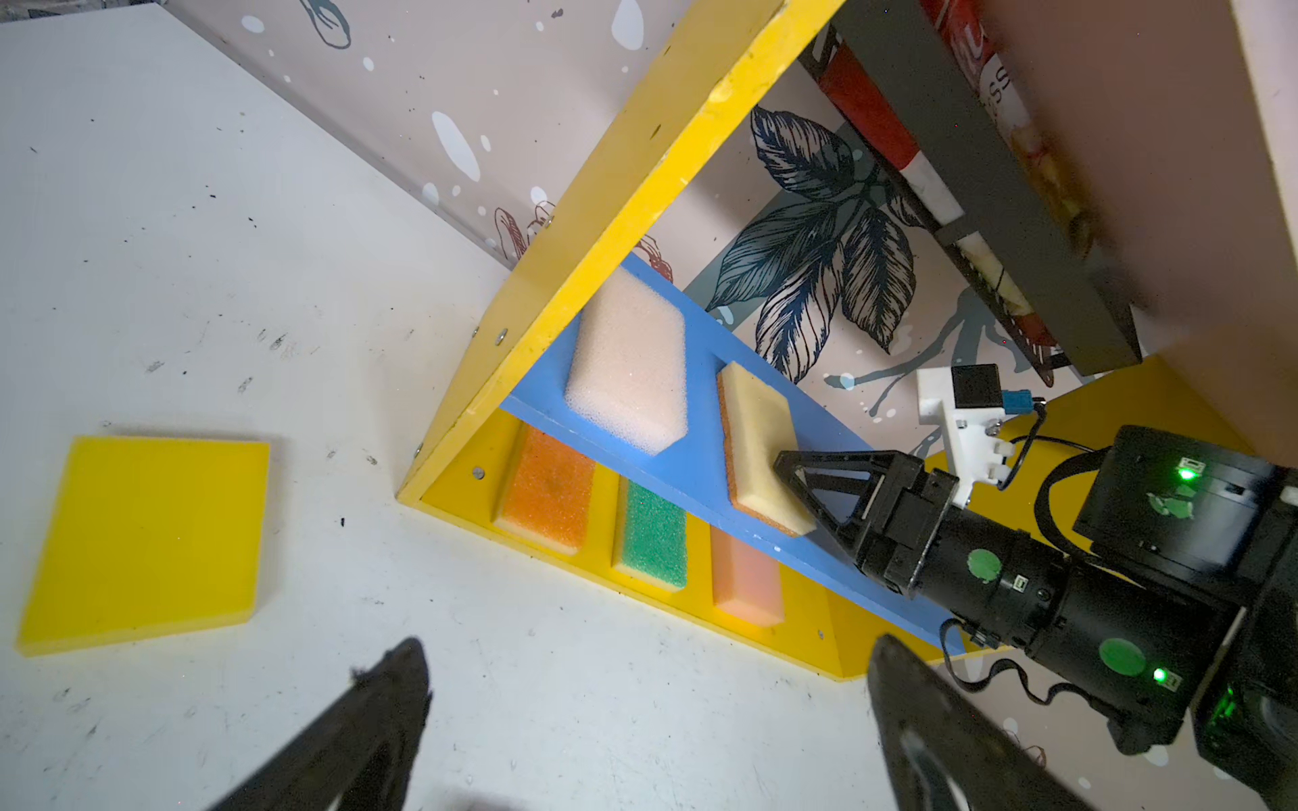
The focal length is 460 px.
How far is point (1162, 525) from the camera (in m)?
0.210
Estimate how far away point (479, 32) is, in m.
0.411
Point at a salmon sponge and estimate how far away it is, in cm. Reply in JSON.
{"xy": [629, 359], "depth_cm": 27.0}
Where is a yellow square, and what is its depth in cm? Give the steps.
Pixel: (151, 555)
Endpoints: (138, 638), (148, 438)
Size in the image = sqrt((148 - 138)^2 + (638 - 438)^2) = 200 px
Physical size: about 8.9 cm
Distance = focal length * physical size / size in the image = 460 * 8.9 / 200 = 20.5 cm
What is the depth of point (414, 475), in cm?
29.1
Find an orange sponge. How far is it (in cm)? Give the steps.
Pixel: (543, 508)
Endpoints: (505, 477), (589, 503)
Size in the image = sqrt((589 - 505)^2 + (503 - 477)^2) = 88 px
Physical size: about 7.0 cm
Distance = focal length * physical size / size in the image = 460 * 7.0 / 88 = 36.6 cm
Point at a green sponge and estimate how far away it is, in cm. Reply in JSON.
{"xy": [651, 555], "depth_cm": 39.2}
